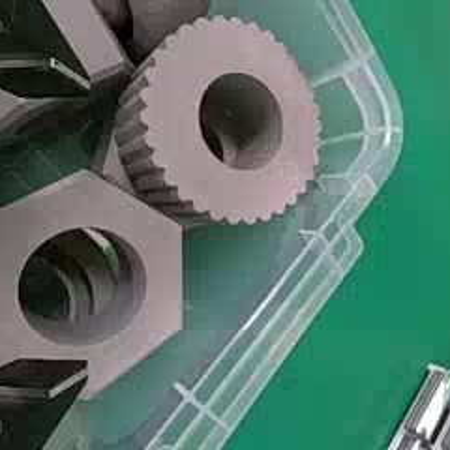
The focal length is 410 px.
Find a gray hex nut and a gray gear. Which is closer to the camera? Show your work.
Gray hex nut: pixel (6, 334), depth ~ 15.3 cm
Gray gear: pixel (218, 126), depth ~ 25.3 cm
Depths: 15.3 < 25.3
Closer: gray hex nut
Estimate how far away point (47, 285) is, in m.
0.21
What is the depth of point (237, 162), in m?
0.26
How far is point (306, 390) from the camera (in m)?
0.37
